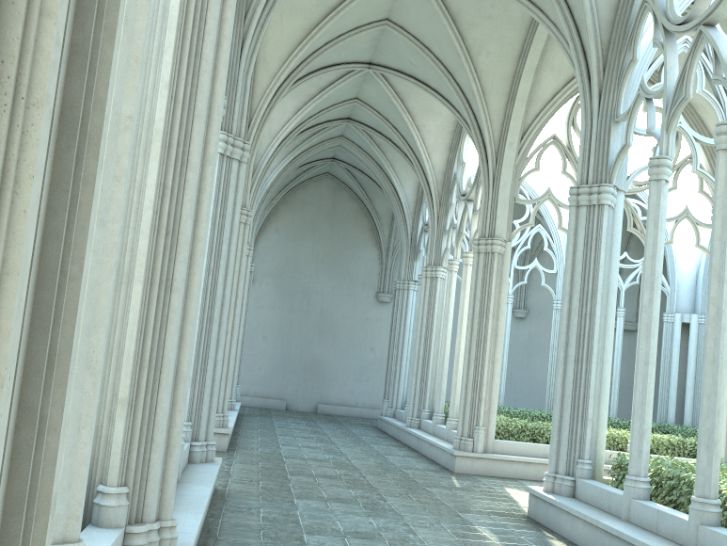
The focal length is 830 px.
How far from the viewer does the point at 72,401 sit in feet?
10.6

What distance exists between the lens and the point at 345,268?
2724cm

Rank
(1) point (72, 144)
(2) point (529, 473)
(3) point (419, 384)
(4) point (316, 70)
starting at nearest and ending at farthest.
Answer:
1. (1) point (72, 144)
2. (2) point (529, 473)
3. (4) point (316, 70)
4. (3) point (419, 384)

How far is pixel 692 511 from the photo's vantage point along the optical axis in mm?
7010

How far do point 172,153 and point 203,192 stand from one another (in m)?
0.33

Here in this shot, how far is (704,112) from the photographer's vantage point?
50.2 feet

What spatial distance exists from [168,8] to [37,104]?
392 centimetres

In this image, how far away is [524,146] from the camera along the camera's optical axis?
14.8 m

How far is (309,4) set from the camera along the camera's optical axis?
13465mm

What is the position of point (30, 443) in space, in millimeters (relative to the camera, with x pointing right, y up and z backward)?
(-616, -316, -1538)

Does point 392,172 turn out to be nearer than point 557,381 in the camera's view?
No

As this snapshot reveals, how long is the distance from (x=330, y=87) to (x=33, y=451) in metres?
16.8

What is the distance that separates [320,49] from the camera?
14.8 metres

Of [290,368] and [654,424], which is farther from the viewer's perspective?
[290,368]

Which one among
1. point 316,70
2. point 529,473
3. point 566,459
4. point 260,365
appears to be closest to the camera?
point 566,459

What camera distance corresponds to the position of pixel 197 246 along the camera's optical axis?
5025 mm

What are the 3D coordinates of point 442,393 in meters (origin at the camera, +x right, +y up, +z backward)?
(1.65, -2.51, -17.38)

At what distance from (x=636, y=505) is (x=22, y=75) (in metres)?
7.98

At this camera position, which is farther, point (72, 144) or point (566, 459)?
point (566, 459)

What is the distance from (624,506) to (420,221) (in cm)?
1478

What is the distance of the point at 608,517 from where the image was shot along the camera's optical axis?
837 centimetres

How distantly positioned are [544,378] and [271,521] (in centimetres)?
2076

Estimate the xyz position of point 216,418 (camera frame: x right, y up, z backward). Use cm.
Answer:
(-242, -240, -1371)
